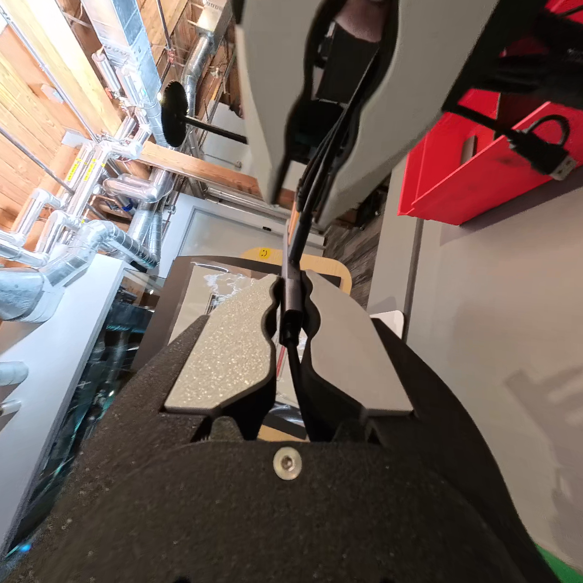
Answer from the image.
1. Tell me the distance from the viewpoint to the spot at x=182, y=124.
1.9 metres
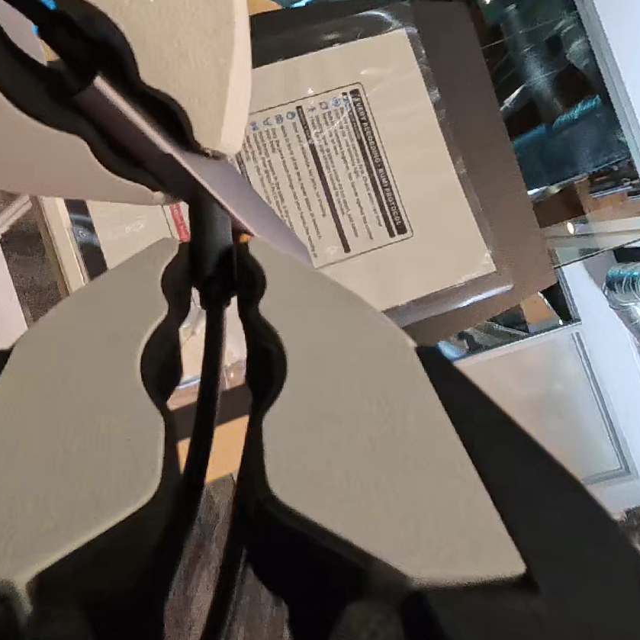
2. Tell me the distance from the viewpoint to the spot at x=360, y=177.
0.5 metres
